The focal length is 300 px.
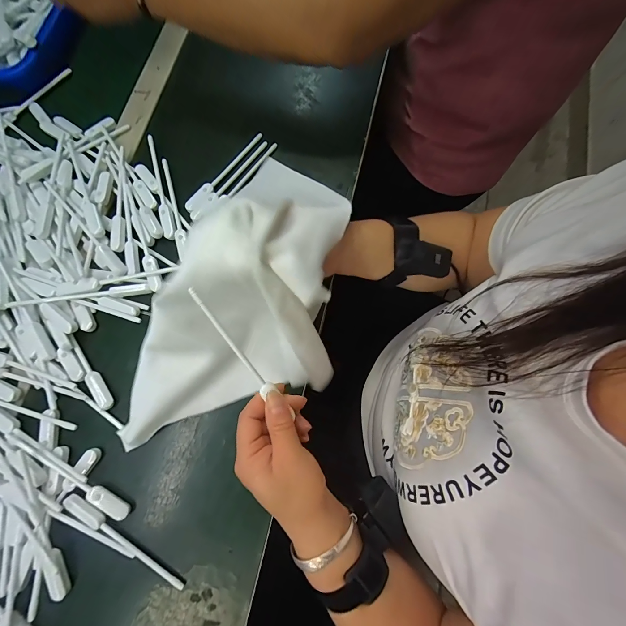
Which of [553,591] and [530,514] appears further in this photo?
[530,514]

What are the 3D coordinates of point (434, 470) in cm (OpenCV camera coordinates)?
(10.1, 13.1, 24.9)

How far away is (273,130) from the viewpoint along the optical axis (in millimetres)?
455

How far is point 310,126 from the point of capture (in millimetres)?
443

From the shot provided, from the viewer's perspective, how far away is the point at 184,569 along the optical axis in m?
0.29

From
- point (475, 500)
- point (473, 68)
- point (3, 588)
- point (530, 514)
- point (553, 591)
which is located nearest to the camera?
point (553, 591)

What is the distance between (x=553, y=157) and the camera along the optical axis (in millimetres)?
1188

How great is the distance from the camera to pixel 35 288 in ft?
1.10

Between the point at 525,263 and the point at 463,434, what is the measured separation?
0.14 meters

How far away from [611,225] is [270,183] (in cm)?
30.5

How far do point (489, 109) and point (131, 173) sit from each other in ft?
1.75

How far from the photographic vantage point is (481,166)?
55.0cm

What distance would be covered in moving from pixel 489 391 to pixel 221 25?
464mm

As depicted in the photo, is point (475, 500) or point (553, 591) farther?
point (475, 500)

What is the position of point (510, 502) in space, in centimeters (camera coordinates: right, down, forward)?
(13.1, 12.6, 19.9)

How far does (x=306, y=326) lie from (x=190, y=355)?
0.395 ft

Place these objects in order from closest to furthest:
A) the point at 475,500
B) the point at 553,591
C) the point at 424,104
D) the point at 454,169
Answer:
the point at 553,591 → the point at 475,500 → the point at 424,104 → the point at 454,169

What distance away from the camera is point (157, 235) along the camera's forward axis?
363 millimetres

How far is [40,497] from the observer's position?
11.26 inches

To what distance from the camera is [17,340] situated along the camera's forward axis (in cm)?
33.6

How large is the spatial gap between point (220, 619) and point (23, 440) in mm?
262

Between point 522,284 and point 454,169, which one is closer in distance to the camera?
point 522,284

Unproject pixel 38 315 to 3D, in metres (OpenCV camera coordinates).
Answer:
(-0.306, 0.003, 0.334)
